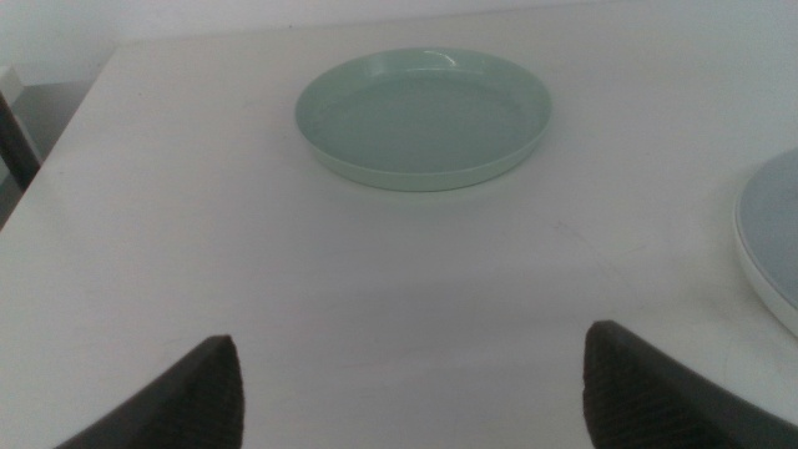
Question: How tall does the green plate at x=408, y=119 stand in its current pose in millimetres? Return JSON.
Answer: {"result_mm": 16}

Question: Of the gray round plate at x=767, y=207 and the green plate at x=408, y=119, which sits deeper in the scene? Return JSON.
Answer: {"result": "green plate"}

